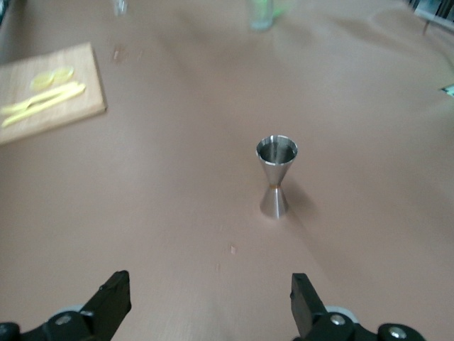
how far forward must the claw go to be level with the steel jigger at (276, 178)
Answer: 18.1cm.
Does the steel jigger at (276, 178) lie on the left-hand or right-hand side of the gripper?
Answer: Right.
